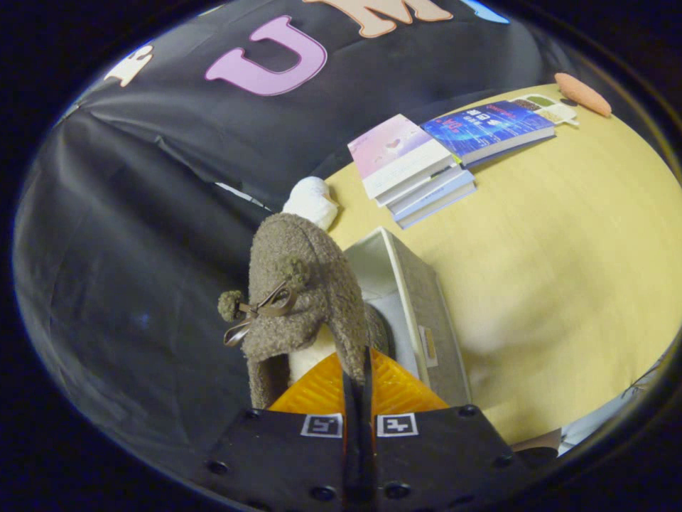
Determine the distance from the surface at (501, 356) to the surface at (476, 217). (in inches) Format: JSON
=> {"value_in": 10.2}
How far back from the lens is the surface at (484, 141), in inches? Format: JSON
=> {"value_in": 12.3}
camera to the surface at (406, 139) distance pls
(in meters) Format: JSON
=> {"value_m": 0.396}
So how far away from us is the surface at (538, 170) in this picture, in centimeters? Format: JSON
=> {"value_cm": 28.2}
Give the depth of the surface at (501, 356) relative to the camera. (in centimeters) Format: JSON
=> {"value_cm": 23.5}
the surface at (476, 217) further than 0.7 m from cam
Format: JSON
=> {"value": false}
